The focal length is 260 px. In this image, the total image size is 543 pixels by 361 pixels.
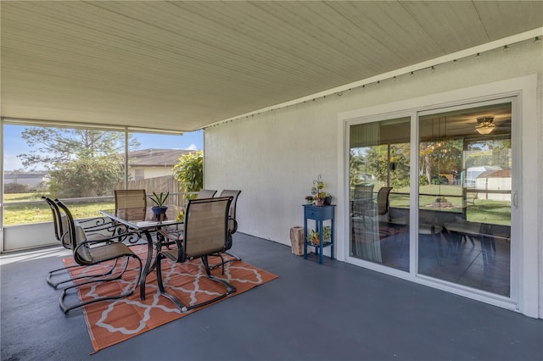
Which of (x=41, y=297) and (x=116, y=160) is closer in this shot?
(x=41, y=297)

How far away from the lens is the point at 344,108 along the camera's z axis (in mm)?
3871

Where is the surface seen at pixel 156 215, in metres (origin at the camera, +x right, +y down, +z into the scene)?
(-1.50, 0.46, 3.42)

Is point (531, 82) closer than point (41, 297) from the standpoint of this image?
Yes

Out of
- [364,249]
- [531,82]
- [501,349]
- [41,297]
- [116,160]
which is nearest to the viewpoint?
[501,349]

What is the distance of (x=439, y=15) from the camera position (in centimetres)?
204

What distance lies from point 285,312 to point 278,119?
3413mm

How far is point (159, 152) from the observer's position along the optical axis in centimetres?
764

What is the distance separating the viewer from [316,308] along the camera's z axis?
103 inches

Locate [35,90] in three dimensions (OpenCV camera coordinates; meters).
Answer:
(-3.25, -1.24, 3.61)

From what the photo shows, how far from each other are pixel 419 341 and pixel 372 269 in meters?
1.56

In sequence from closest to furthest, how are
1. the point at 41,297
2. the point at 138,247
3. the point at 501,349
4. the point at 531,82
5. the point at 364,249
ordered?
the point at 501,349 → the point at 531,82 → the point at 41,297 → the point at 364,249 → the point at 138,247

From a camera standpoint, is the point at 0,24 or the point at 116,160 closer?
the point at 0,24

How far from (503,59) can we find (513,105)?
45 cm

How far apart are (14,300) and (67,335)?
1.23 metres

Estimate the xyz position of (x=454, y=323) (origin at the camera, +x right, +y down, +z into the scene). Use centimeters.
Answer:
(161, 126, 231)

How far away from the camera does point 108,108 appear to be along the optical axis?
15.3 ft

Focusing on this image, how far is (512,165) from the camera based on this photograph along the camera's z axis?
2510 millimetres

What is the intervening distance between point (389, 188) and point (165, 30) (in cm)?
310

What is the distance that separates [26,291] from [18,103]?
3067 millimetres

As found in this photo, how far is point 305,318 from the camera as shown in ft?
7.95

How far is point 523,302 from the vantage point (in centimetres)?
241

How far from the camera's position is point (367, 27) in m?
2.20
